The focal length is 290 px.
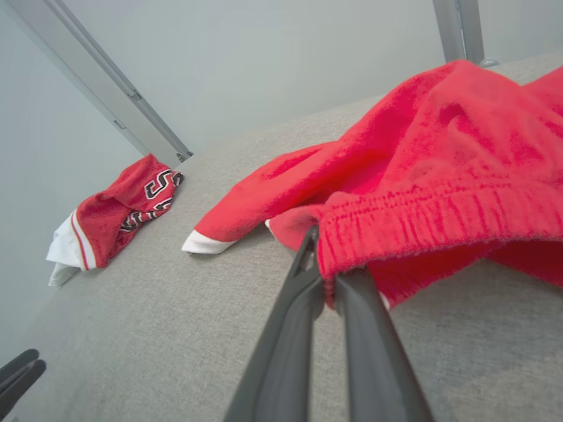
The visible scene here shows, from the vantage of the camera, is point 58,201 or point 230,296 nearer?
point 230,296

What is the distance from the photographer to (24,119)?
852 millimetres

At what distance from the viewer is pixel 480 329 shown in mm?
114

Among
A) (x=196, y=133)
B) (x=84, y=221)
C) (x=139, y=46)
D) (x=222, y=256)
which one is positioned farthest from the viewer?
(x=196, y=133)

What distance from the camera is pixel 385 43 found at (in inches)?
22.65

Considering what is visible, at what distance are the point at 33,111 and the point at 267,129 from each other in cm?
79.6

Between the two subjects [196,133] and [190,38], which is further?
[196,133]

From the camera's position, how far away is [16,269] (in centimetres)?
83.4

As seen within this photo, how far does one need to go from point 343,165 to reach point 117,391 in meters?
0.24

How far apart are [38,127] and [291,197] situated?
97.9 cm

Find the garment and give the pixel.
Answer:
(501,146)

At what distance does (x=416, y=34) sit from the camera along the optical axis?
536 mm

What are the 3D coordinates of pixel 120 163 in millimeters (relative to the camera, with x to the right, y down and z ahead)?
(-530, -157, 1026)

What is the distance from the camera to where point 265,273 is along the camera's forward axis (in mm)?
215

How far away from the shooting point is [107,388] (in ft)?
0.80

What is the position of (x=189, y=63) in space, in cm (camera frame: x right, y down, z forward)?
(-26.1, -42.4, 86.1)

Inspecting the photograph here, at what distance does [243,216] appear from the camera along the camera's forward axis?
23.8 centimetres

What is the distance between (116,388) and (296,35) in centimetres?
70.0
